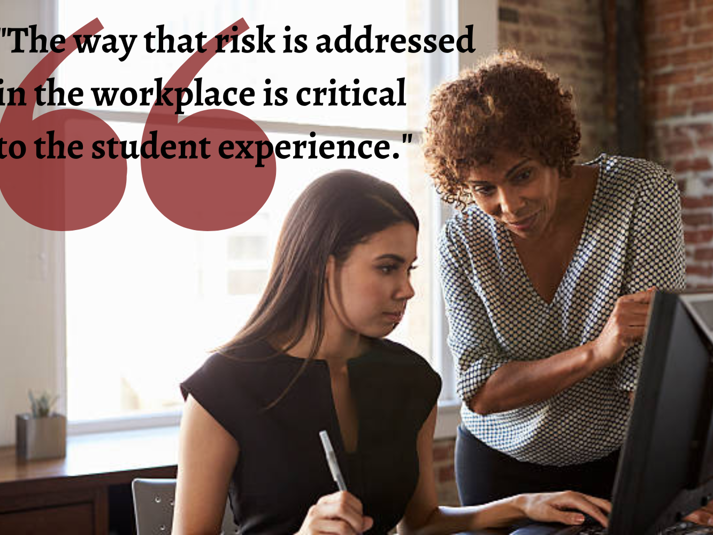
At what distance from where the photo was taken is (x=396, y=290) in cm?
168

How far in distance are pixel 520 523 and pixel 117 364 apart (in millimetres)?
1930

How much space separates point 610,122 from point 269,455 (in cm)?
316

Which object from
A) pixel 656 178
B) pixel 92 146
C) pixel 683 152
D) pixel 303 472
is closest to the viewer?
pixel 303 472

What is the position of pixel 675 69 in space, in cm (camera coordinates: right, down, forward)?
(139, -86, 414)

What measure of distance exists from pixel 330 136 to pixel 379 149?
0.23 m

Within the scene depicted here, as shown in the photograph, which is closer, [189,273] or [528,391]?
[528,391]

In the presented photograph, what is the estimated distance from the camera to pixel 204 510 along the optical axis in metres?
1.56

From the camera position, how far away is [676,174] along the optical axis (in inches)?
163

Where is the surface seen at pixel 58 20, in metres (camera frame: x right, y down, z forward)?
(-0.96, -0.79, 3.09)

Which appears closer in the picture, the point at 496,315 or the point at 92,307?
the point at 496,315

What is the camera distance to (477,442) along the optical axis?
2.14 meters

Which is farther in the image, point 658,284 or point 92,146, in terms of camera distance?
point 92,146

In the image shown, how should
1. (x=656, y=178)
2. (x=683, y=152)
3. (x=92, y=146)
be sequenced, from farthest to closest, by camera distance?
(x=683, y=152), (x=92, y=146), (x=656, y=178)

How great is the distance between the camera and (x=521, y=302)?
80.0 inches

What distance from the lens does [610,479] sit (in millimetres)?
2012

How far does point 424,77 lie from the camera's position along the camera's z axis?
3.85m

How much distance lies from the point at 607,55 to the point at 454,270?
264 cm

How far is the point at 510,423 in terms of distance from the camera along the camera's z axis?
6.77 ft

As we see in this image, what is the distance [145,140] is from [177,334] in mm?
688

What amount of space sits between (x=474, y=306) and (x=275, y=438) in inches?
23.8

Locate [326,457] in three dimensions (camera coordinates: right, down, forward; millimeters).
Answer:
(-54, 333, 1680)

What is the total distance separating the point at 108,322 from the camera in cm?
327
